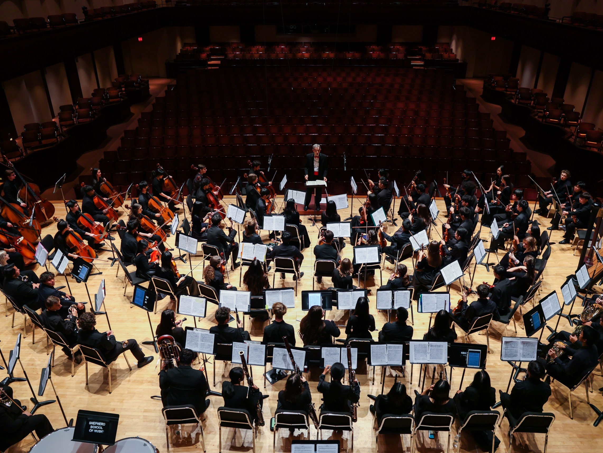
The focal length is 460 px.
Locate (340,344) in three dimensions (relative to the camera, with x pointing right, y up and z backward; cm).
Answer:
(48, -146, -566)

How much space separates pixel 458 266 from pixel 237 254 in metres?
4.16

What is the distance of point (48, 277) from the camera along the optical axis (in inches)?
261

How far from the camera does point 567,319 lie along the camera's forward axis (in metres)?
7.31

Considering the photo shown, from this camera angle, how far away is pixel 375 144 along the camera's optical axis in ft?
40.1

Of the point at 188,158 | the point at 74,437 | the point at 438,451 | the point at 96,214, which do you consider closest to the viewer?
the point at 74,437

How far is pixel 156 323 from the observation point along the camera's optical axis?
7.25 metres

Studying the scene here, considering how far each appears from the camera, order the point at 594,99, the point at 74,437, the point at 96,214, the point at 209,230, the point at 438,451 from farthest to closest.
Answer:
the point at 594,99 → the point at 96,214 → the point at 209,230 → the point at 438,451 → the point at 74,437

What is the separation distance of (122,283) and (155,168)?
4.42 m

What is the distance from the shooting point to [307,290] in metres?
7.66

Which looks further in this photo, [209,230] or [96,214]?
[96,214]

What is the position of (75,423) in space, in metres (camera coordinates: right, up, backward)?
(-2.14, -1.86, -4.35)

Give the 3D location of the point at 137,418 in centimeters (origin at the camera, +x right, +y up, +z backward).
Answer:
(-200, -234, -560)

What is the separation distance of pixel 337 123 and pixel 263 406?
9.18 meters

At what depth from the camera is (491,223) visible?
918cm

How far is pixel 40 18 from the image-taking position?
12997mm

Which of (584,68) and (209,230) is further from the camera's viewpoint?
(584,68)

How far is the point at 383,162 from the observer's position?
469 inches

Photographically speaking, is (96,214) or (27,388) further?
(96,214)

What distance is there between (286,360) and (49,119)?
53.7ft

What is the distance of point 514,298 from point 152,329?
18.2ft

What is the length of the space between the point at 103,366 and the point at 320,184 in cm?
551

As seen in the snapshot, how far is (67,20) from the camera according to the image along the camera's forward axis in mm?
13917
